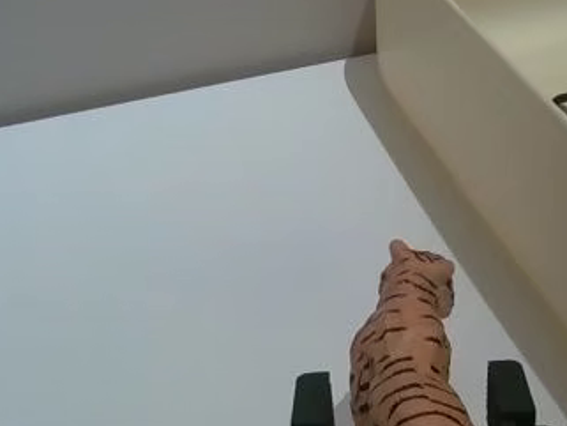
Does the gap between the lens and the orange striped tiger @ <415, 391> exceed 14 in? Yes or no?
no
Quick one: depth of point <198, 418> (inches)?
Somewhere near 8.2 in.
Find the real distance, not the image one, between the orange striped tiger @ <415, 391> and point <299, 306>. I need it in inches.
Straight line: 3.3 in.
Point <218, 334> to point <537, 190>, how far (inches)?
4.4 in
Camera-to-point <537, 190> range (inches)?
I'd estimate 7.9 in.
